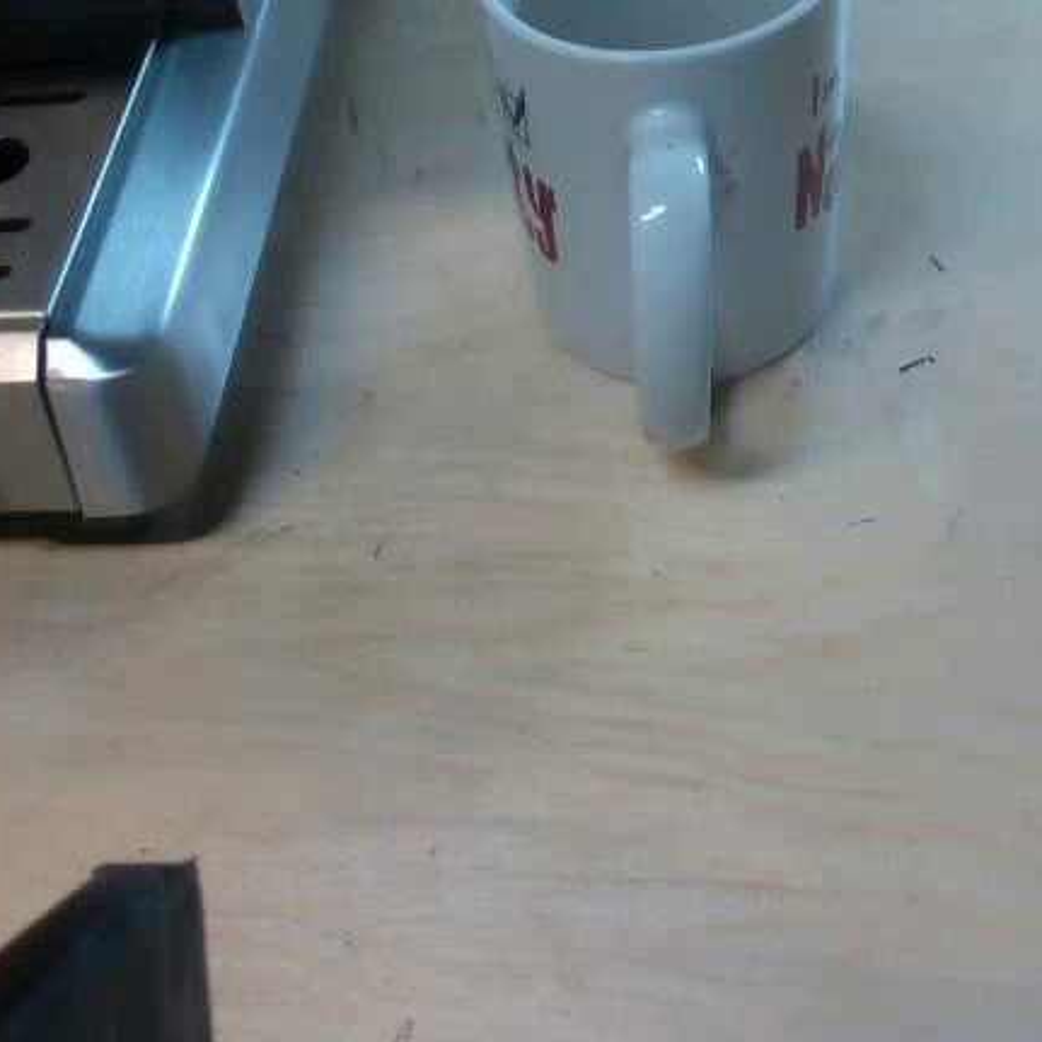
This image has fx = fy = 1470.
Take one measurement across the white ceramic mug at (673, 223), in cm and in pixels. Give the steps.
Physical span ≈ 7.5 cm
Endpoints: (523, 223), (837, 223)
Span in pixels = 837 − 523 = 314 px
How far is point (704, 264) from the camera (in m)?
0.302
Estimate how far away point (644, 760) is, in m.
0.311
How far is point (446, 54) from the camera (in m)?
0.459
